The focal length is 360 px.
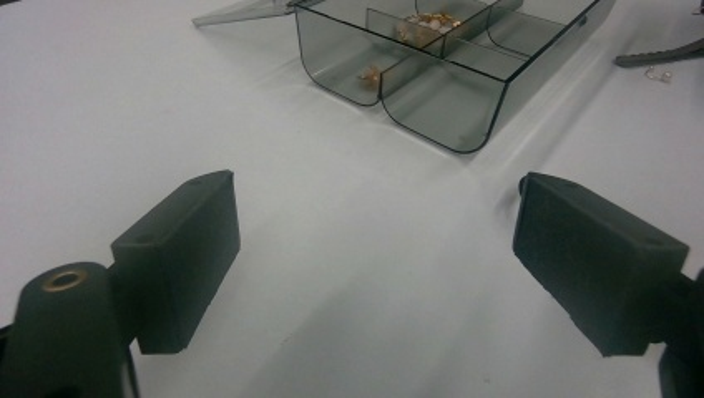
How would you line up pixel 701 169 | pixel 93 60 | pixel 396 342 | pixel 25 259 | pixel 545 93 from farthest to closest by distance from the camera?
1. pixel 93 60
2. pixel 545 93
3. pixel 701 169
4. pixel 25 259
5. pixel 396 342

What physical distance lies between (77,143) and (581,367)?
0.241 m

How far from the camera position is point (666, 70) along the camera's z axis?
23.5cm

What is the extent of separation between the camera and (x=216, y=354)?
0.115 metres

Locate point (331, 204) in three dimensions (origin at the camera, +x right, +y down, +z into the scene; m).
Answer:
(-0.009, 0.002, 0.158)

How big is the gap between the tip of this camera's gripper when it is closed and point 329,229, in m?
0.043

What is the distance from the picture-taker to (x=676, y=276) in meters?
0.061

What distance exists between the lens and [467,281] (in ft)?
0.436

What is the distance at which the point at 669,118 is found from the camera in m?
0.200

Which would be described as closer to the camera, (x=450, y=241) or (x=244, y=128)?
(x=450, y=241)

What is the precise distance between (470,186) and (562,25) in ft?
0.630

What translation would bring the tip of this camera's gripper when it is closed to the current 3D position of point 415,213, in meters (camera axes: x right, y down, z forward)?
(0.017, 0.004, 0.043)

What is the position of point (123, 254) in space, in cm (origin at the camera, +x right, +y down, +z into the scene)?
(-4.3, 1.0, 6.7)

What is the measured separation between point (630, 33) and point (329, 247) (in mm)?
296

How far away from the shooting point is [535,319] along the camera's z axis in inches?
4.83

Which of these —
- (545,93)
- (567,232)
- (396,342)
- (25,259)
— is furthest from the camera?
(545,93)

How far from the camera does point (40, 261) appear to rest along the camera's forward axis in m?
0.138

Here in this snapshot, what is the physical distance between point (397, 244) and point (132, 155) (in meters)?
0.140

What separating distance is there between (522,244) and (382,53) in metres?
0.117

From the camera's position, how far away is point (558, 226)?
0.244 ft

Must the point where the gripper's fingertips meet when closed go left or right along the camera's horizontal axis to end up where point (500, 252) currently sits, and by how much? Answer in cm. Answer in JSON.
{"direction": "right", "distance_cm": 4.8}

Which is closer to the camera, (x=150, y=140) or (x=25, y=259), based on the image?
(x=25, y=259)

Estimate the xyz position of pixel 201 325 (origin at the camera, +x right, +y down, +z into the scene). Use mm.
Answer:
(-51, 43, 121)

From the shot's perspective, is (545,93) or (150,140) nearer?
(150,140)

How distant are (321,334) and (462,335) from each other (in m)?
0.047

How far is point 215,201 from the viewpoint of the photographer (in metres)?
0.089

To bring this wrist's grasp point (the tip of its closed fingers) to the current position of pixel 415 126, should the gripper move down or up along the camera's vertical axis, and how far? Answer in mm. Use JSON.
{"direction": "up", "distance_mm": 39}
